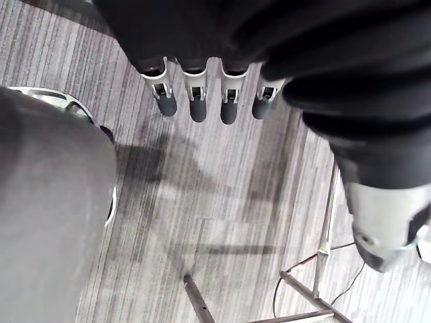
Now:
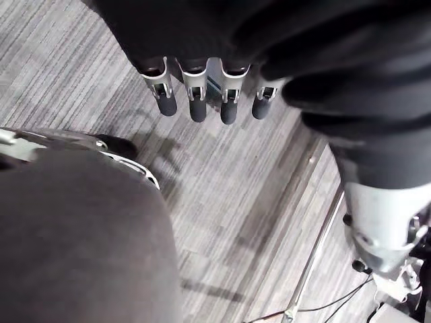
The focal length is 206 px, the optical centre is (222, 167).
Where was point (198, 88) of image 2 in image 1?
on the gripper
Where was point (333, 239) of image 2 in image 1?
hidden
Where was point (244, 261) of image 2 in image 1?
[263, 213]
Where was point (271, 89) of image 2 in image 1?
on the gripper
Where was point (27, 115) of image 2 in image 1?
out of view
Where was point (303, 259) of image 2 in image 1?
[326, 197]
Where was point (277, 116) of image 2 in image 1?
hidden
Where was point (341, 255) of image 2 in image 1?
hidden
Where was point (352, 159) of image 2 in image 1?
on the gripper
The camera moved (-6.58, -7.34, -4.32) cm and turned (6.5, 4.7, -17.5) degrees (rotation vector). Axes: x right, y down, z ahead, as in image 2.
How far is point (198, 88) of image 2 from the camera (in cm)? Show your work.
In image 1: it moves with the camera, so can't triangulate
Depth by eye ≈ 14.1 cm
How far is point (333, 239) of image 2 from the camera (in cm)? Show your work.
In image 1: hidden, so can't triangulate
Depth by eye ≈ 107.1 cm
